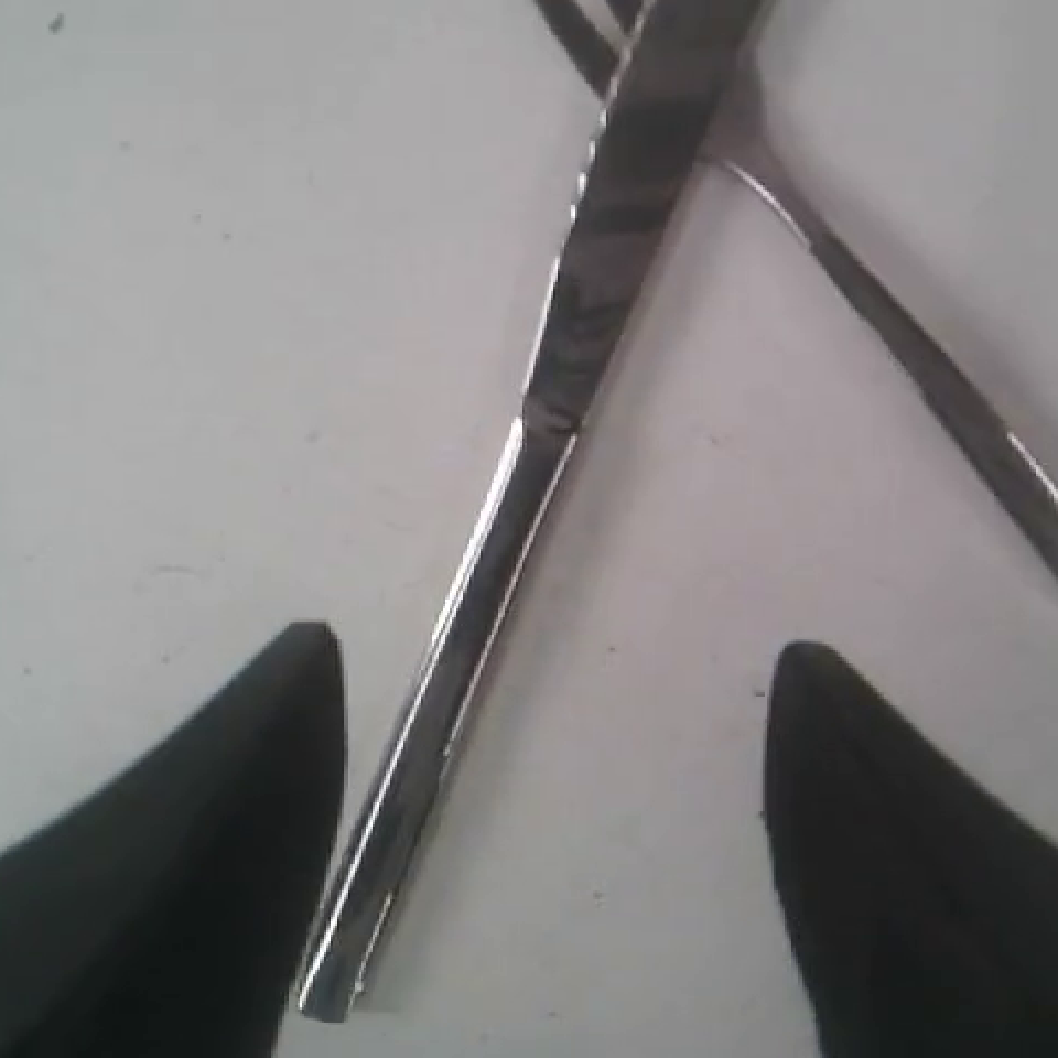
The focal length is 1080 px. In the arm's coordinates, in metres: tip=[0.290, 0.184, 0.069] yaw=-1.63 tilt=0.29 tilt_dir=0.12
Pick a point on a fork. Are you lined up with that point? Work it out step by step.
Fork: at (739, 148)
Where the gripper would land: (577, 643)
Error right in the image ≈ 0.024 m
Error up in the image ≈ 0.081 m
Image right, in the arm's axes = (cos(yaw), sin(yaw)) = (cos(-1.63), sin(-1.63)) = (-0.059, -0.998)
Image up, in the arm's axes = (-sin(yaw), cos(yaw)) = (0.998, -0.059)
Move = error right × image right + error up × image up = 0.024 × (-0.059, -0.998) + 0.081 × (0.998, -0.059) = (0.079, -0.029) m
Target = tip + move = (0.290, 0.184) + (0.079, -0.029) = (0.369, 0.155) m
Length of the move = √(0.079² + (-0.029)²) = 0.084 m
Lined up (within 0.02 m)? 0.084 ≥ 0.02, so no
